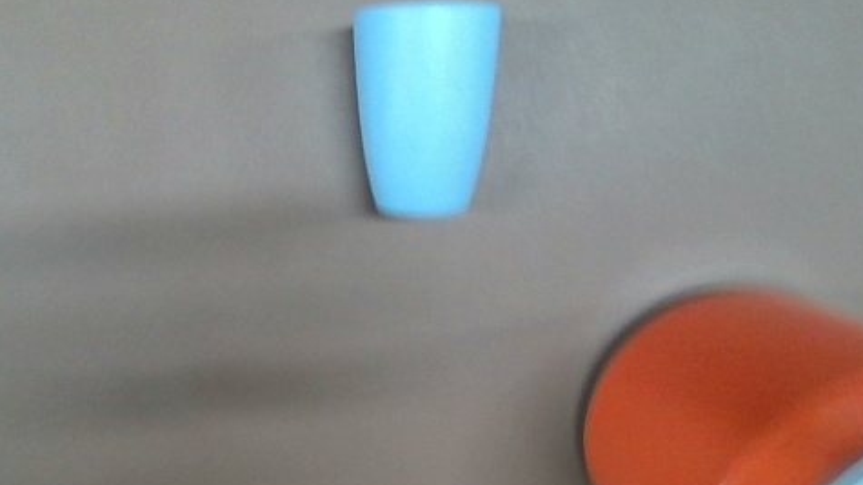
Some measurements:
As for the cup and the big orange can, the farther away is the cup.
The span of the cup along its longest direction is 11 cm.
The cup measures 7 cm across.
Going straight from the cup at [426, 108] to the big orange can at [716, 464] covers 22 cm.
